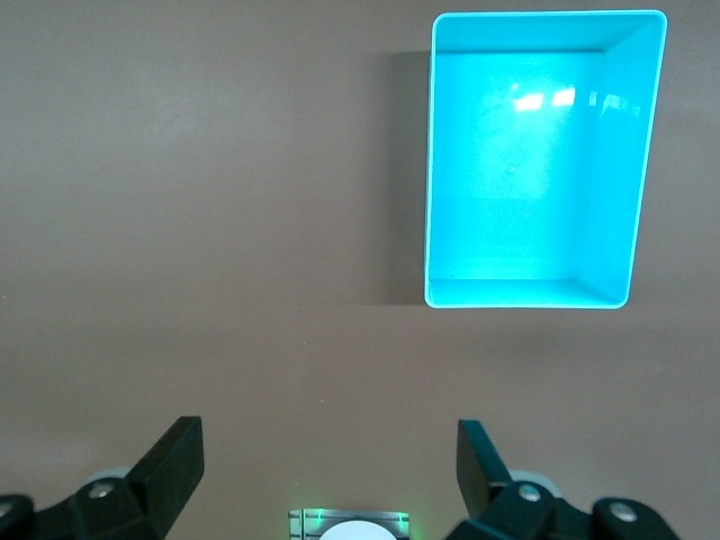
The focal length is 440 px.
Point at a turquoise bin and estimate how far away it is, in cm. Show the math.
Position in the image: (543, 96)
Edge pixels: (429, 155), (646, 161)
Span in pixels = sqrt((646 - 429)^2 + (161 - 155)^2) = 217 px
Physical span ≈ 25.0 cm
Depth = focal length * physical span / span in pixels = 440 * 25.0 / 217 = 50.7 cm
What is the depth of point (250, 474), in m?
0.696
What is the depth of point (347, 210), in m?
0.597
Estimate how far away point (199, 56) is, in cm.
55.8
